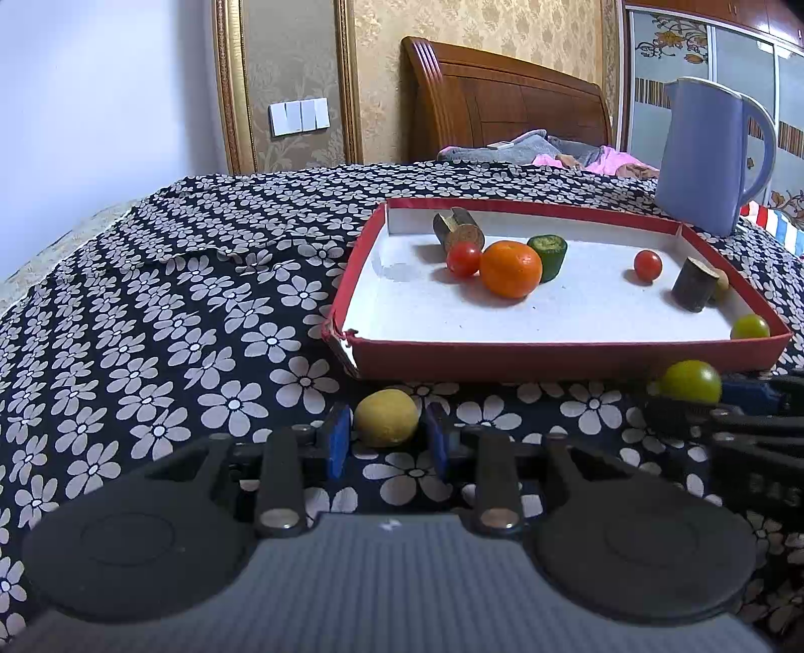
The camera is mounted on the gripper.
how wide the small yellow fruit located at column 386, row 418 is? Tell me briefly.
Looks like 2.6 cm.
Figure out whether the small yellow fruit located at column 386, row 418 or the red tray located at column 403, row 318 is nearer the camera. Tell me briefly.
Should be the small yellow fruit.
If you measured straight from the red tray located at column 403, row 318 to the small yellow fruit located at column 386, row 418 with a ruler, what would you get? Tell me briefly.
That's roughly 10.0 cm.
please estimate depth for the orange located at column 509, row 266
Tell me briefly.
Roughly 23.6 cm from the viewpoint.
